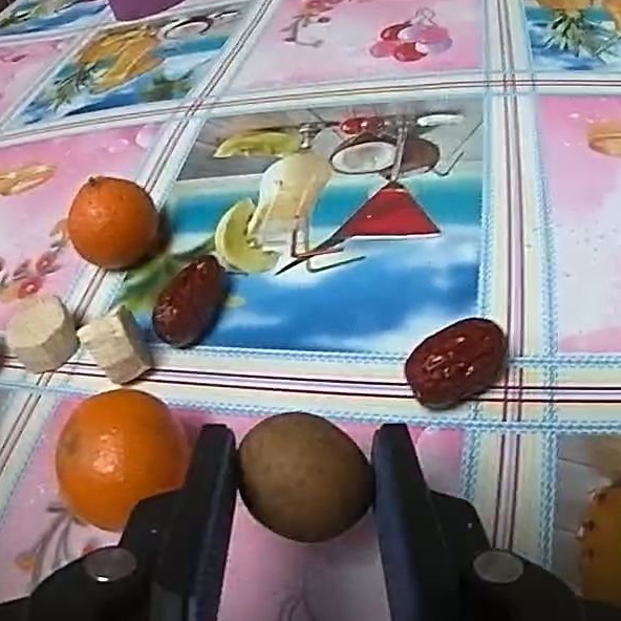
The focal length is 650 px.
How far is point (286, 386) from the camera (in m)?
0.176
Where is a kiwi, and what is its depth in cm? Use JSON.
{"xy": [303, 470], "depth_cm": 11.0}
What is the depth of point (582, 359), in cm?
15.8
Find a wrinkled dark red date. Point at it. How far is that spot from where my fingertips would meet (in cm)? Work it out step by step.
Where the fingertips would meet: pixel (303, 462), depth ≈ 12.9 cm
Wrinkled dark red date: pixel (461, 361), depth ≈ 15.0 cm
Ahead = object depth - fingertip depth = 15.0 - 12.9 = 2.1 cm
Right of the fingertips ≈ 3.8 cm
Down from the fingertips ≈ -1.8 cm
Distance = √(ahead² + right² + down²) = √(2.1² + 3.8² + (-1.8)²) = 4.7 cm
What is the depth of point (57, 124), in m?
0.333
